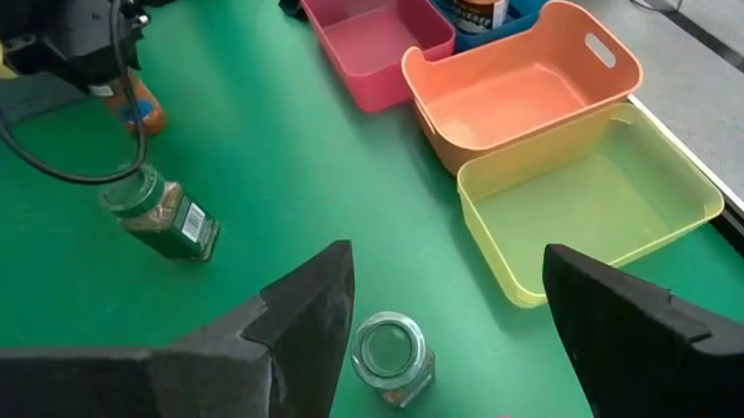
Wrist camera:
Hey, how wide's the green-lidded jar at (162,216)?
Answer: 5.3 centimeters
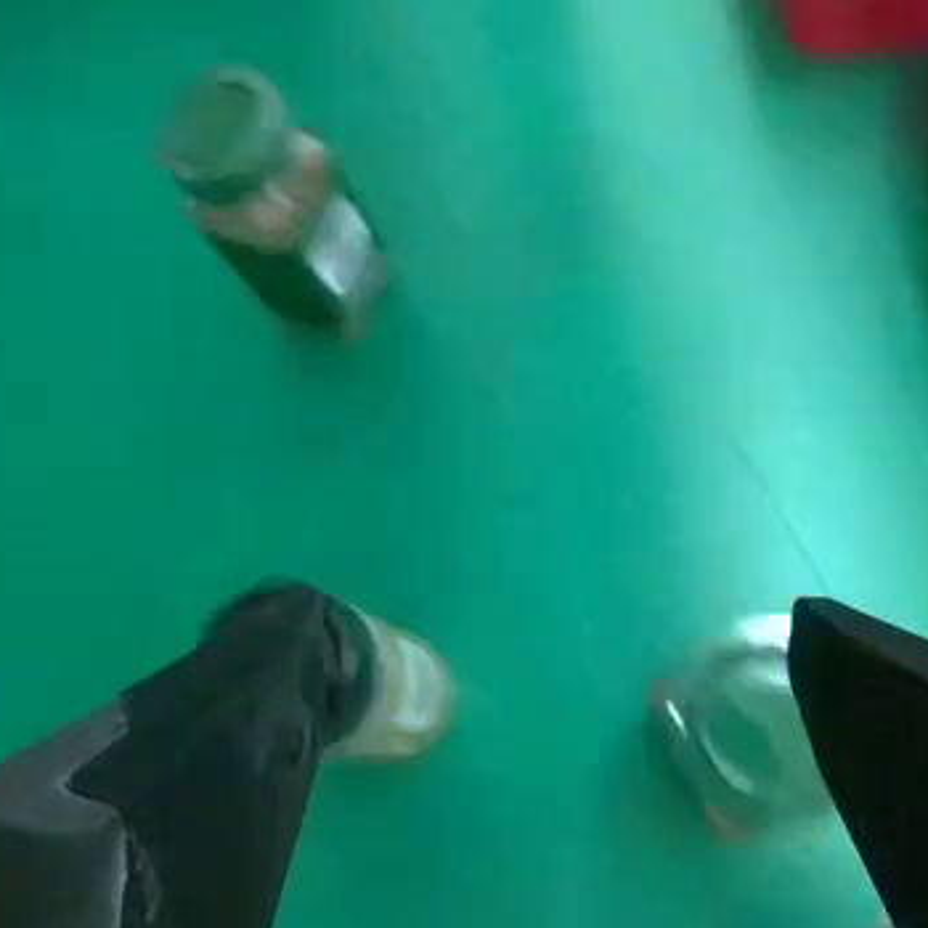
Hey, how wide's the jar at (274,210)?
Answer: 5.1 centimeters
